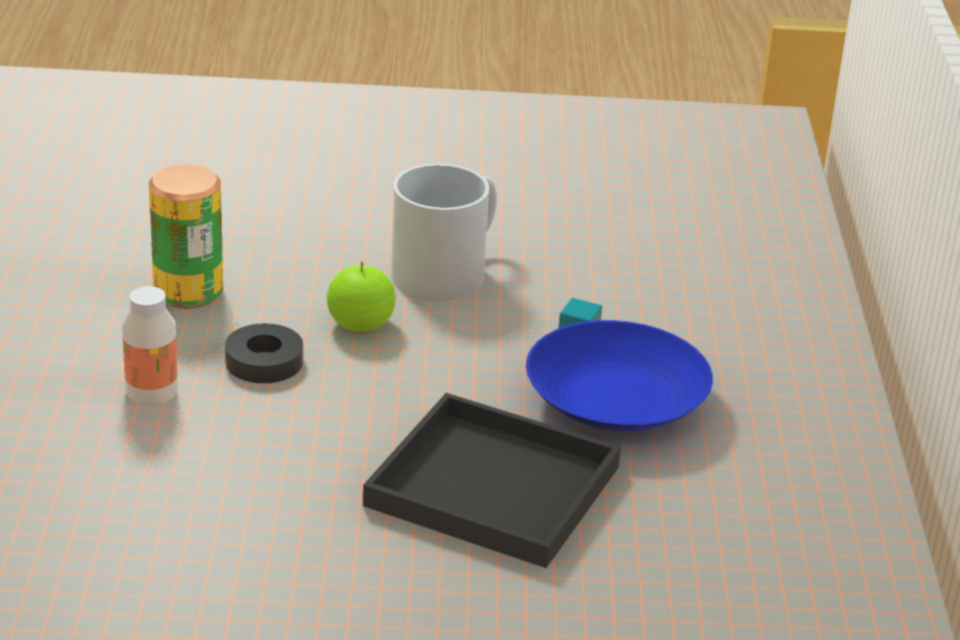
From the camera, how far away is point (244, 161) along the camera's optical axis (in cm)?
212.1

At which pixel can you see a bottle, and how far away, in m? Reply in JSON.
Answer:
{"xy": [149, 348], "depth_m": 1.703}

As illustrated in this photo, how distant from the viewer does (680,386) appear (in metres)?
1.778

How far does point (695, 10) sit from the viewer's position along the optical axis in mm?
4351

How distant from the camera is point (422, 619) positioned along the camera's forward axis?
59.54 inches

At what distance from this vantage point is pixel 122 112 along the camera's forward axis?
7.229 feet

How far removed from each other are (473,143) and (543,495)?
63.7 cm

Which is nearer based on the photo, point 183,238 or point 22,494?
point 22,494

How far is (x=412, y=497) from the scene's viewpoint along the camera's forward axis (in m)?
1.604

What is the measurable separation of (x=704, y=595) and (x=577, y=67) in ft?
8.609

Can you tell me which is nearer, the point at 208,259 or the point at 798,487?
the point at 798,487

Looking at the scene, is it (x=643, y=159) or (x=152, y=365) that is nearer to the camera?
(x=152, y=365)

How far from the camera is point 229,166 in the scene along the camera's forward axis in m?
2.109

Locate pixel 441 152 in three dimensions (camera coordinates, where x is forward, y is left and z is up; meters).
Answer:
(2.161, 0.042, 0.182)

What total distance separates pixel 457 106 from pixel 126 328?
667mm

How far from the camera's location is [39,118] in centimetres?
218.1

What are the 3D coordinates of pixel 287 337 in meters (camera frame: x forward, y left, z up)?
(1.800, 0.174, -0.016)

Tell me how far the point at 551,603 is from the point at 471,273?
455 mm
